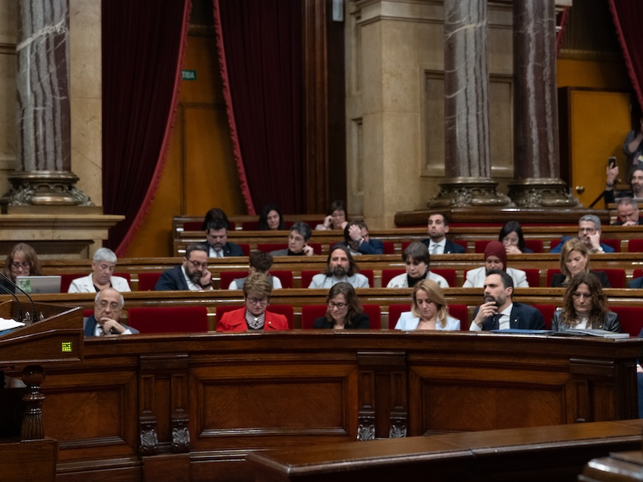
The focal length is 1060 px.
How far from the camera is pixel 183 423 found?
16.3 feet

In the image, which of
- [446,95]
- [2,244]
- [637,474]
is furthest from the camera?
[446,95]

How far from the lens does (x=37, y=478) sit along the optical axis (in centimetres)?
299

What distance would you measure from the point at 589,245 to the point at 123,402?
4020 millimetres

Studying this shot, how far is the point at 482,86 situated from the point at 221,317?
4907 millimetres

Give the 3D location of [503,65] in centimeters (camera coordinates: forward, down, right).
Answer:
(1082, -177, 184)

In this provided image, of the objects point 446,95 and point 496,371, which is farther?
point 446,95

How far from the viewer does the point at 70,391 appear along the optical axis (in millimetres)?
4750

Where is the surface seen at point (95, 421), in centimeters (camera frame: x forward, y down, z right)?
(482, 82, -103)

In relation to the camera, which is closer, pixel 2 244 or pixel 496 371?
pixel 496 371

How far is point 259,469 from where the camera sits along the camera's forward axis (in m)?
2.11

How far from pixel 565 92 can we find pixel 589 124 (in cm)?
52

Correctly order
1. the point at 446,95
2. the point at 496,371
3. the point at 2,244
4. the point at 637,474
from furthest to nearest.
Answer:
the point at 446,95 > the point at 2,244 > the point at 496,371 > the point at 637,474

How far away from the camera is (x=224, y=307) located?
20.6 feet

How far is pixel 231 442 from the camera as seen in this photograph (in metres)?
5.04

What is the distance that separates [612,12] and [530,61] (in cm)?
375

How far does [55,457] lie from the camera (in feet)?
9.95

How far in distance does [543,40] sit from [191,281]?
16.0ft

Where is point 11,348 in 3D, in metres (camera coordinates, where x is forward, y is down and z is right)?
(2.86, 0.29, -0.84)

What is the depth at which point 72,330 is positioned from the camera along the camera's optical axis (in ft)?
9.71

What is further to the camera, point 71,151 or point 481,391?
point 71,151

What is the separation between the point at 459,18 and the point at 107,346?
622 centimetres

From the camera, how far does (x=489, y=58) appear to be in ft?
35.1
